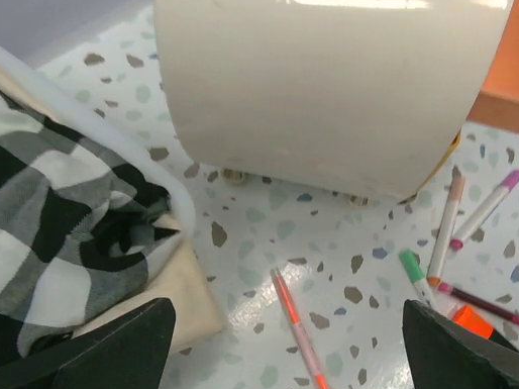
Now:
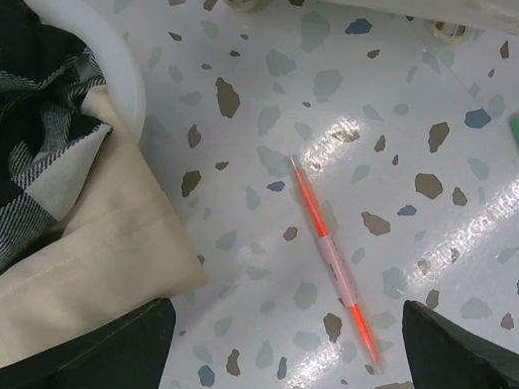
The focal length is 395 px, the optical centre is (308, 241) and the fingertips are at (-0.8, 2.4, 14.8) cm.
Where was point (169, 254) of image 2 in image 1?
[209, 305]
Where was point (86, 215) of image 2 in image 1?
[163, 279]
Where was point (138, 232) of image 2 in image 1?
[192, 290]
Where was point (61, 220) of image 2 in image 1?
[148, 281]
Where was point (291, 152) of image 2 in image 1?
[261, 270]
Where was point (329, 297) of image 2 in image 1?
[288, 376]
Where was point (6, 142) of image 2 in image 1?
[109, 241]
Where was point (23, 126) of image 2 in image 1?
[118, 234]
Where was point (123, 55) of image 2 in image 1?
[187, 199]
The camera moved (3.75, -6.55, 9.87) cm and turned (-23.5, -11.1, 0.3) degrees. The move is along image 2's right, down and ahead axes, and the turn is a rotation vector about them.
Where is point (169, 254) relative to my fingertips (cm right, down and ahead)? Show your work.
Same point in image 1: (209, 305)
Lens distortion: small
With the camera's turn undone = (209, 305) rotated by (23.5, 11.1, -0.3) degrees = (287, 141)
Parallax in x = 287 − 169 = 118 px
Pixels from centre = 287 − 308 = -21 px
Depth = (focal length × move right − pixels from centre × move ahead) ÷ parallax = (395 × 3.75 − (-21) × 9.87) ÷ 118 = (1481.25 − (-207.27)) ÷ 118 = 1688.52 ÷ 118 = 14.3 cm
Right of the camera = (x − centre x) × depth ÷ focal length = (169 − 308) × 14.3 ÷ 395 = -5.0 cm
Down from the camera = (y − centre y) × depth ÷ focal length = (254 − 241) × 14.3 ÷ 395 = 0.5 cm
Offset = (right, down, depth) − fingertips = (-5.0, 0.5, 14.3) − (-0.8, 2.4, 14.8) = (-4.2, -1.9, -0.5) cm
If I closed now, would that point be between the fingertips? maybe
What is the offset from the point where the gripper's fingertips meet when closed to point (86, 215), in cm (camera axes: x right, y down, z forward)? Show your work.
Same point in image 1: (163, 279)
Lens distortion: small
With the camera's turn undone = (163, 279) rotated by (23.5, 11.1, -0.3) degrees = (241, 115)
Parallax in x = 241 − 86 = 155 px
Pixels from centre = 241 − 308 = -67 px
Depth = (focal length × move right − pixels from centre × move ahead) ÷ parallax = (395 × 3.75 − (-67) × 9.87) ÷ 155 = (1481.25 − (-661.29)) ÷ 155 = 2142.54 ÷ 155 = 13.8 cm
Right of the camera = (x − centre x) × depth ÷ focal length = (86 − 308) × 13.8 ÷ 395 = -7.8 cm
Down from the camera = (y − centre y) × depth ÷ focal length = (215 − 241) × 13.8 ÷ 395 = -0.9 cm
Offset = (right, down, depth) − fingertips = (-7.8, -0.9, 13.8) − (-0.8, 2.4, 14.8) = (-7.0, -3.3, -1.0) cm
If I closed now, would that point be between the fingertips? no
